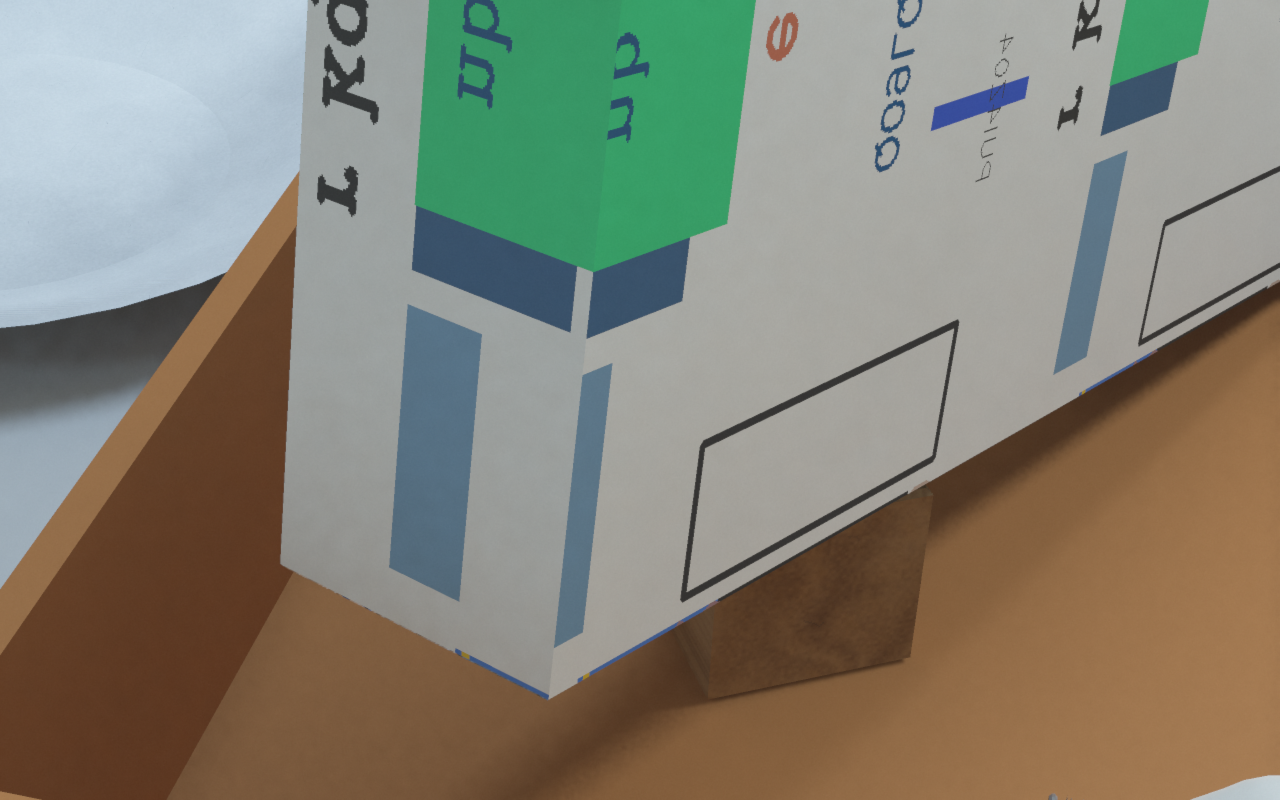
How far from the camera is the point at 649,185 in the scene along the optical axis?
29.9 cm

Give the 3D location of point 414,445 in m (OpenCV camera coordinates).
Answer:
(-0.032, 0.006, 0.324)

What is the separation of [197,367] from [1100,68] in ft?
0.532

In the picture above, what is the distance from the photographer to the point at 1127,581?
1.506 ft

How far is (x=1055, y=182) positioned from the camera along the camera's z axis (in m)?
0.401

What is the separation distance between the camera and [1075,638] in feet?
1.458

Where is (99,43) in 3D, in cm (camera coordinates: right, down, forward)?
(-14.5, -9.6, 62.3)

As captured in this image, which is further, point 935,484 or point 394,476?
point 935,484

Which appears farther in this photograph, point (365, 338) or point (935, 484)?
point (935, 484)

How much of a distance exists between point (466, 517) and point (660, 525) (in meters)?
0.028

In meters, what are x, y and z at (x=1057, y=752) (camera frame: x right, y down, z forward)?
(0.075, 0.064, 0.419)

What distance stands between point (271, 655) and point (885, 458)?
125 mm

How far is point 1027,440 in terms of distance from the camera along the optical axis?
1.629 ft

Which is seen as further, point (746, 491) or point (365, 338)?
point (746, 491)

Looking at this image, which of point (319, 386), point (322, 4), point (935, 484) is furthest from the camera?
point (935, 484)

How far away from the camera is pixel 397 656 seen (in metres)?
0.433

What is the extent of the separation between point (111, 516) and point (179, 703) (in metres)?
0.056

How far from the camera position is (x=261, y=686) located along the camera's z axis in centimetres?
42.4

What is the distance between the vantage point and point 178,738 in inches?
15.79

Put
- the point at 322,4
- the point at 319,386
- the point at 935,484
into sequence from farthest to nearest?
the point at 935,484
the point at 319,386
the point at 322,4

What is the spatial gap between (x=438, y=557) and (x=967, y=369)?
4.45 inches

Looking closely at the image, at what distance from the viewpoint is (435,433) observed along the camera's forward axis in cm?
32.1

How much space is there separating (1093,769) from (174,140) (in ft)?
0.961
